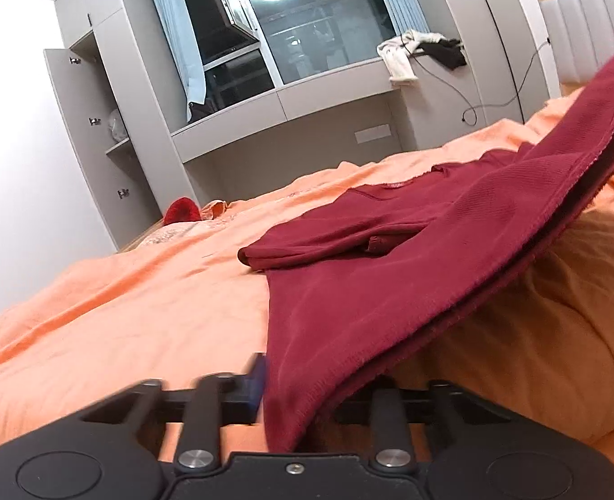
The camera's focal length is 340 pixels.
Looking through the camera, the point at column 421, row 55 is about 1.59 meters away.
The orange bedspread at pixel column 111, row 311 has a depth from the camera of 0.45 meters.
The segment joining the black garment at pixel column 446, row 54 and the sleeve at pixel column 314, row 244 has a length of 1.77 meters.
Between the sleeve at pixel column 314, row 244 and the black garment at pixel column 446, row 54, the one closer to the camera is the sleeve.
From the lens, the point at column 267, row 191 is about 2.45 meters away.
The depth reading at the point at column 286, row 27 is 2.28 meters.
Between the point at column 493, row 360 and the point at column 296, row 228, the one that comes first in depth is the point at column 493, row 360.
